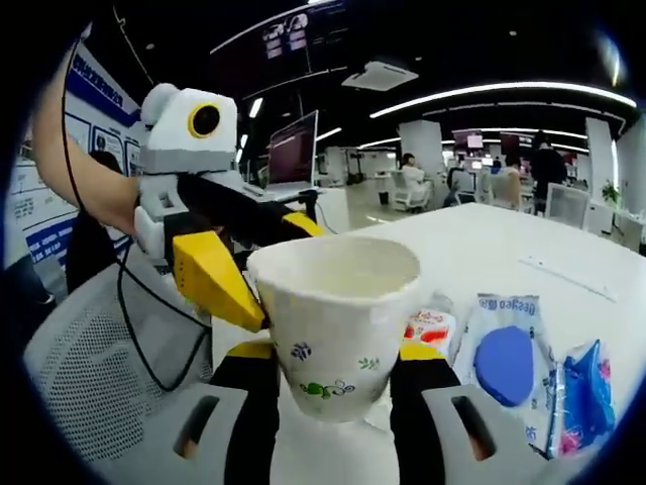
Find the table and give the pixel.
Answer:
(505, 243)

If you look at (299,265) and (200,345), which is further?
(200,345)

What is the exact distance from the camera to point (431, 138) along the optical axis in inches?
192.62

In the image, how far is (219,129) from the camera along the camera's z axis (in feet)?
0.410

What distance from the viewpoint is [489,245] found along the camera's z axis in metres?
0.435

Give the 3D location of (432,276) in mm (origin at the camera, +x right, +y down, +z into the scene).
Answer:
(177, 54, 349)

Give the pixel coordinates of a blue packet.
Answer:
[590, 389]

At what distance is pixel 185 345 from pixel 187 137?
238mm

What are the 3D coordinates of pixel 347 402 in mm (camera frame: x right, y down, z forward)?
(6, 66, 73)

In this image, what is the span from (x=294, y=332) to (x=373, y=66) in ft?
10.835

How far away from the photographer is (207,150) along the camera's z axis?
0.413 ft

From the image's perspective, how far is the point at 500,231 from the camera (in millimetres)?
509

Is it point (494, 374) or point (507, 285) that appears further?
point (507, 285)

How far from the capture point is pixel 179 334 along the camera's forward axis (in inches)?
7.88

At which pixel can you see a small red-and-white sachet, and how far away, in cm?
(429, 328), 16.2 cm

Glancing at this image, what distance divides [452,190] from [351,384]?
3336mm

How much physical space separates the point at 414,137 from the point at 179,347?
6.217 m

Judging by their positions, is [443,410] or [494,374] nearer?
[443,410]

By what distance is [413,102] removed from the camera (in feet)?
12.048

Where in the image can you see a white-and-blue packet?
(505, 359)

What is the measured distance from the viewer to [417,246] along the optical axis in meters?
0.492
